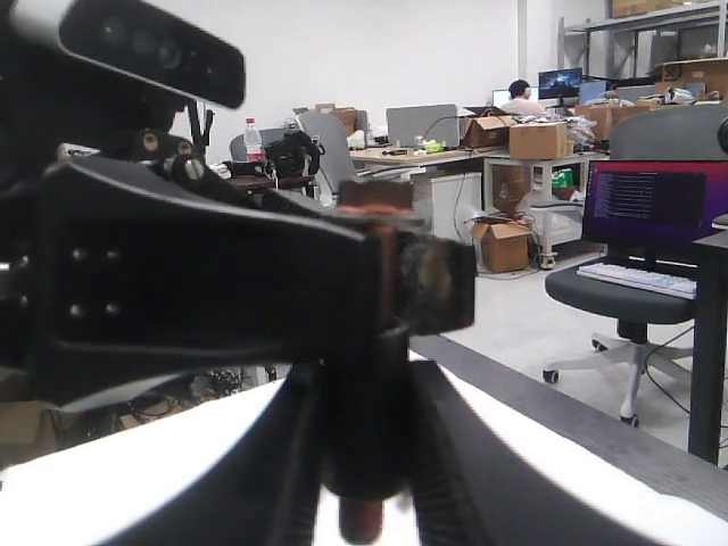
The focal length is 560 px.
Looking at this photo, what's the depth of the point at (x=67, y=431)? Round it.

1.8m

What is the distance between the camera and the point at (x=646, y=280)? Round it.

1.8m

How far is the point at (x=514, y=288) from the point at (x=563, y=228)? Round it.

0.6m

I'd like the distance from the camera to the point at (x=571, y=139). Round it.

3.3m

Give the depth of the point at (x=141, y=24) relative to the camera. Round it.

0.2m

Figure out whether the point at (x=514, y=288) or the point at (x=205, y=87) is nearer the camera.

the point at (x=205, y=87)

